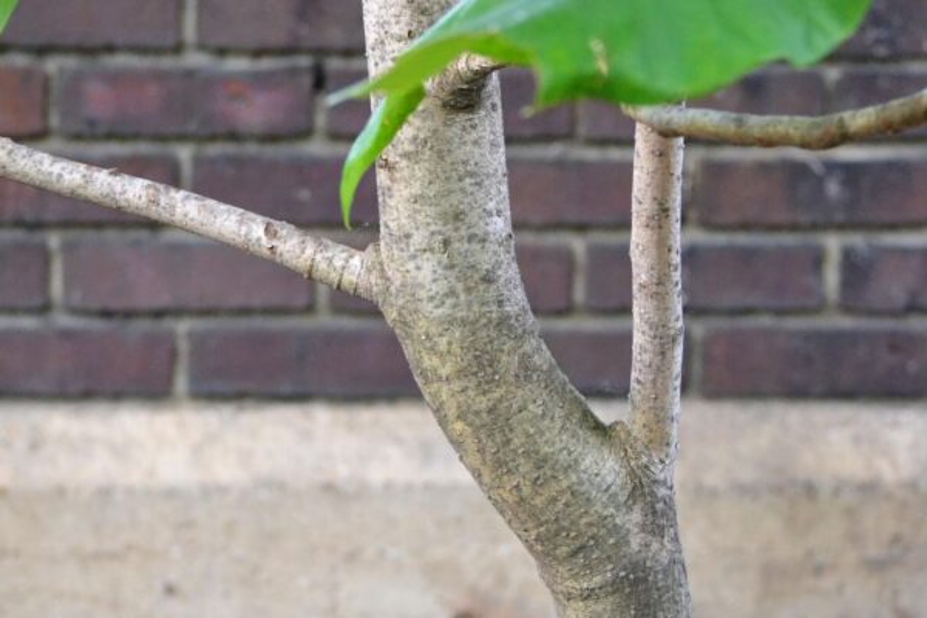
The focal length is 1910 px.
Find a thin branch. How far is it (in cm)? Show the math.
Pixel: (655, 294)
Opposite edges: (655, 133), (665, 470)
Size in the image = √((665 - 655)² + (470 - 133)²) = 337 px
Physical size ≈ 16.0 cm
Depth = focal length × physical size / size in the image = 1910 × 16.0 / 337 = 90.7 cm
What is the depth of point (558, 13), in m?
0.564
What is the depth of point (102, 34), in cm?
162.6
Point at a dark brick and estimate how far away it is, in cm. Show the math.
Pixel: (186, 102)
Opposite edges: (62, 102), (309, 102)
Size in the image = 309 - 62 = 247 px
Physical size ≈ 21.1 cm
Depth = focal length × physical size / size in the image = 1910 × 21.1 / 247 = 163.2 cm
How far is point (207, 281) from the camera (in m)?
1.650
